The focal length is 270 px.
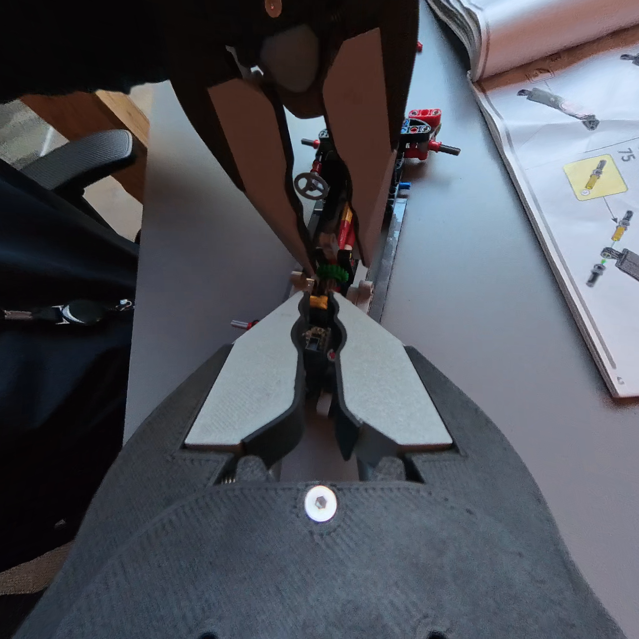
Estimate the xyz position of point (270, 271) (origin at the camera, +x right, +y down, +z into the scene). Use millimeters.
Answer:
(-41, -40, 223)

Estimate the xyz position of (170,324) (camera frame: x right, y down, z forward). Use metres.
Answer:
(-0.129, 0.004, 0.232)

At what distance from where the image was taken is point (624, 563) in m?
0.12

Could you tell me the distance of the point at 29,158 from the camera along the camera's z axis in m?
1.89

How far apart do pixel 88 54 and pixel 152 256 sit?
0.15m

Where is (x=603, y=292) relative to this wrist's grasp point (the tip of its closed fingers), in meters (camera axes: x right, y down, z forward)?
(0.162, -0.001, 0.000)

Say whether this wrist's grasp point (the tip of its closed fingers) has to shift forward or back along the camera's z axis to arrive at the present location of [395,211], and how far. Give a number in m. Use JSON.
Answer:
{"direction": "forward", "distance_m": 0.050}

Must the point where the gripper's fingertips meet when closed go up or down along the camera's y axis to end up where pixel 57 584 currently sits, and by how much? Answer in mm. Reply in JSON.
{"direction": "down", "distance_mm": 57}

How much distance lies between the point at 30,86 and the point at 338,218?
272mm

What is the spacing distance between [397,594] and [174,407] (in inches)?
2.46

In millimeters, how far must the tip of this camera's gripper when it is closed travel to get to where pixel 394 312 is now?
62

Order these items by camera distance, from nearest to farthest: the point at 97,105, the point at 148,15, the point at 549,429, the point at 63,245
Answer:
the point at 549,429
the point at 148,15
the point at 63,245
the point at 97,105

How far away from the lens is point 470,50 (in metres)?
0.22

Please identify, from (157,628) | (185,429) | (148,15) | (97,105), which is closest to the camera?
(157,628)

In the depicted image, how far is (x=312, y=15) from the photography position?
0.09 m

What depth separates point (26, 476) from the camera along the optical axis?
0.735 ft

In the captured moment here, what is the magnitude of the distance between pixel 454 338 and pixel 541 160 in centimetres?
14.2

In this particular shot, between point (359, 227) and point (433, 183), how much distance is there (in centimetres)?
11.1

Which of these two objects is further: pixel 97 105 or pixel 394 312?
pixel 97 105

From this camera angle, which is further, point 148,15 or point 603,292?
point 148,15

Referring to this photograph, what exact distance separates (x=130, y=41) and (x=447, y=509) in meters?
0.32

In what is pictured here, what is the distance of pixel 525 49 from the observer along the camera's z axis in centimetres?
20.2

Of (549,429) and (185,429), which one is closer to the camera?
(185,429)

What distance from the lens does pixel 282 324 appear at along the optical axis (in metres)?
0.11

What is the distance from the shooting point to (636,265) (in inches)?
6.02

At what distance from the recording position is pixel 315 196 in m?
0.18

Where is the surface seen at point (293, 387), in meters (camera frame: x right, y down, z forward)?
(-0.008, 0.020, 0.079)
